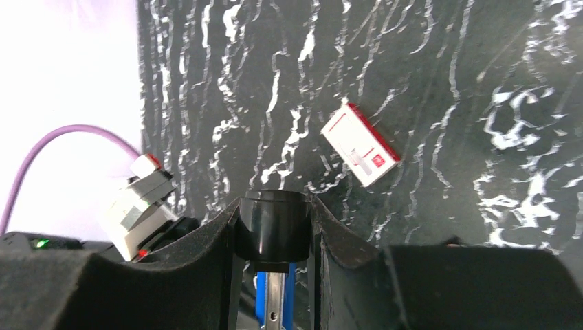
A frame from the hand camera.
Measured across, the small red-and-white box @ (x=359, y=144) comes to 1.6 inches.
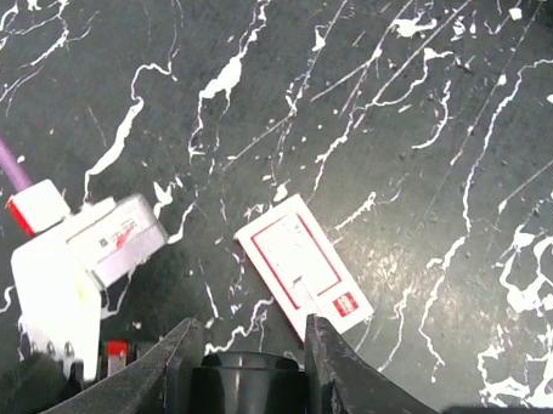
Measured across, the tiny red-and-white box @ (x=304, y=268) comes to 1.4 inches.
